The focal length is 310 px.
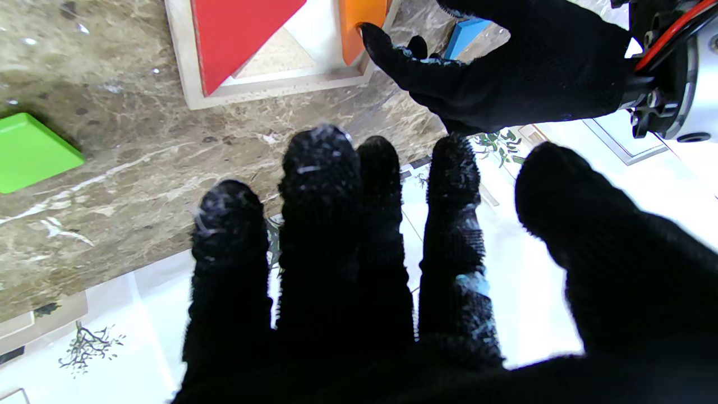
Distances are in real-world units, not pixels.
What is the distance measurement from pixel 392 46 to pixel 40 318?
50.0 centimetres

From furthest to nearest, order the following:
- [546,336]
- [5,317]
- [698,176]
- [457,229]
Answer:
[698,176] → [546,336] → [5,317] → [457,229]

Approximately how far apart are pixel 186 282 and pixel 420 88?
0.392 m

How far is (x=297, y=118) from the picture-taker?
1.020ft

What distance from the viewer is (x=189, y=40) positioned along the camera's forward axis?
0.182 meters

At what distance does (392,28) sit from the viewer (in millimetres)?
271

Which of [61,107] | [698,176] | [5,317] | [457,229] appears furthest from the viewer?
[698,176]

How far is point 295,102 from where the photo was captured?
291 millimetres

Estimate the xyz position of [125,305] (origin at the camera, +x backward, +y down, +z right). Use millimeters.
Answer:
(-386, 136, -299)

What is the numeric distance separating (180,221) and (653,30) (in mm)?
447

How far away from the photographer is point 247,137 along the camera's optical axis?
299mm

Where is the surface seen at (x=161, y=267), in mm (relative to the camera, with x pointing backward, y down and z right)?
(-415, 95, -271)

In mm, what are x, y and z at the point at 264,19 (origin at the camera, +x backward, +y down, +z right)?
(-193, -113, -61)

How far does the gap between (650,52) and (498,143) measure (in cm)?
63.7

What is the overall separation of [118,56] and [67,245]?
228mm

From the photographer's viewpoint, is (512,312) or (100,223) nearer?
(100,223)

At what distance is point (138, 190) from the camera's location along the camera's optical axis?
11.17 inches

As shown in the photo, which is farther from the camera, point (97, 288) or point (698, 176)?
point (698, 176)

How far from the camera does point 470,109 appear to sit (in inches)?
8.33

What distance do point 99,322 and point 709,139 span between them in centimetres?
59.3

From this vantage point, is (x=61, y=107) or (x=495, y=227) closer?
(x=61, y=107)

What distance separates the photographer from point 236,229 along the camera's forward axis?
0.267ft

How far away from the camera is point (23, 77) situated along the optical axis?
163 millimetres
